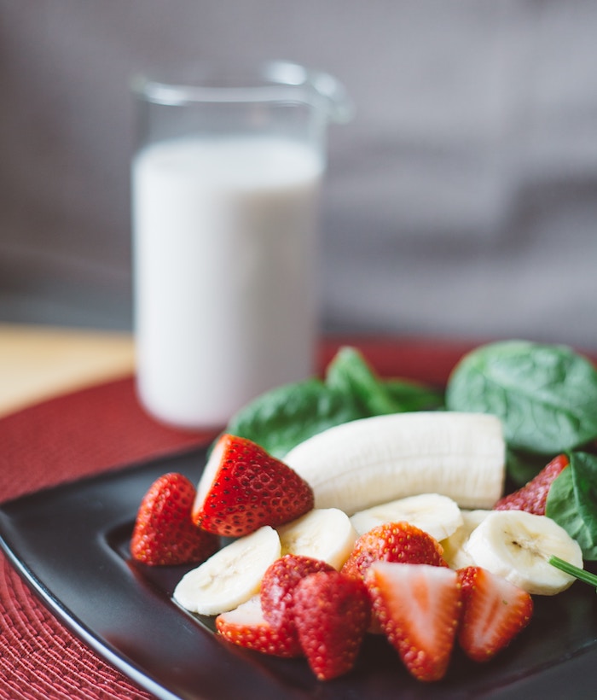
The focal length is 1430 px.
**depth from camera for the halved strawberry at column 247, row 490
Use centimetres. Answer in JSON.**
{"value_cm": 44.8}

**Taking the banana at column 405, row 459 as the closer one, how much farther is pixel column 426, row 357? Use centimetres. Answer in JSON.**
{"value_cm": 21.3}

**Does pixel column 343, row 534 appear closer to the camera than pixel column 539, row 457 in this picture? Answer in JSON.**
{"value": true}

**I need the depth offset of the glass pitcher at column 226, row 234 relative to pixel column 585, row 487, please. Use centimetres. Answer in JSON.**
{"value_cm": 11.2}

